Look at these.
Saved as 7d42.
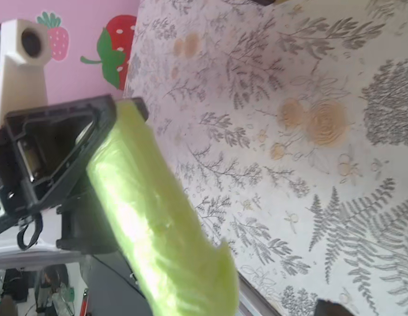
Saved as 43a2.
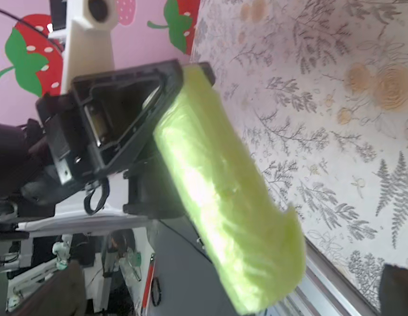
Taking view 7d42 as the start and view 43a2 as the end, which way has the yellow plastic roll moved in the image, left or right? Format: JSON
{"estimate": "right"}
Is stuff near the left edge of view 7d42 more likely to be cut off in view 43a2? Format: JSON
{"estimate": "no"}
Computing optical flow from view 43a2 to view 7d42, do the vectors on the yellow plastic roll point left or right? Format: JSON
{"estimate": "left"}
